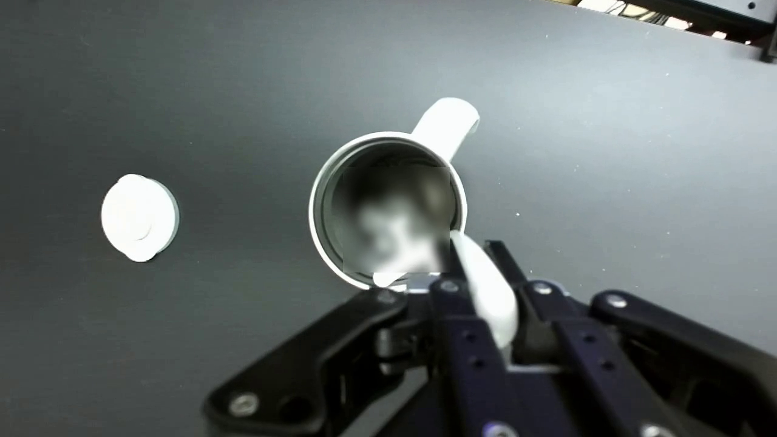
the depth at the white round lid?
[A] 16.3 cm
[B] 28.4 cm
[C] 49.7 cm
[C] 49.7 cm
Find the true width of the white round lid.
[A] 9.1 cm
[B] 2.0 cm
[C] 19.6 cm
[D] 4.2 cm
[A] 9.1 cm
